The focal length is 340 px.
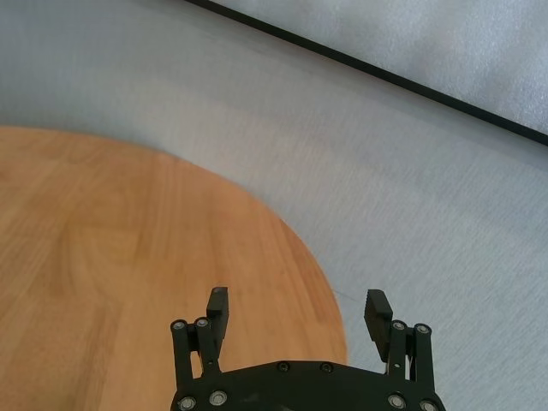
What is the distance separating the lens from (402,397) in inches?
3.94

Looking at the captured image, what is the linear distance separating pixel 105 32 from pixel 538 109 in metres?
0.63

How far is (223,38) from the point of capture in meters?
0.50

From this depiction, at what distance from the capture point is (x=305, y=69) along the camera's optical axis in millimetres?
482

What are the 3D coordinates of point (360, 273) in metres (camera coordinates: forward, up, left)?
(0.583, -0.114, -0.150)

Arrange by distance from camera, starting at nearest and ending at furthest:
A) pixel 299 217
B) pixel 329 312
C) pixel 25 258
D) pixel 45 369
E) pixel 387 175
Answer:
pixel 45 369 < pixel 25 258 < pixel 329 312 < pixel 387 175 < pixel 299 217

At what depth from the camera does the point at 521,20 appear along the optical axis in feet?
1.23

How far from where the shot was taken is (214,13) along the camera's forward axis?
48.4 cm

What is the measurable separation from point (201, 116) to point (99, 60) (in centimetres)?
20.1

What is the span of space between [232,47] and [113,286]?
1.220 feet

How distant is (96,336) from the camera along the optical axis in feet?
0.87

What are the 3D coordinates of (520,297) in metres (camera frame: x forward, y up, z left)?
(0.523, -0.141, -0.385)

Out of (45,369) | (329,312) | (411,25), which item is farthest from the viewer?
(411,25)

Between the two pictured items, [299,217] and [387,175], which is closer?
[387,175]

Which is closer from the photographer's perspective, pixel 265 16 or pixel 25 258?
pixel 25 258

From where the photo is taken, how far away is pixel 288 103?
19.95 inches

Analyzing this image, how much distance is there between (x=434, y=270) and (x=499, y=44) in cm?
32.9

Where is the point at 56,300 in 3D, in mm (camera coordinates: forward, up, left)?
(281, -78, 183)

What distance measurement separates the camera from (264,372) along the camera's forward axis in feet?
0.36

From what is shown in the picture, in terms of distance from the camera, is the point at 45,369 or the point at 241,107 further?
the point at 241,107

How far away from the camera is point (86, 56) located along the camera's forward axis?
1.864ft

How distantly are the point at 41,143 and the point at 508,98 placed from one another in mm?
626

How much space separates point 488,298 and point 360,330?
221 millimetres
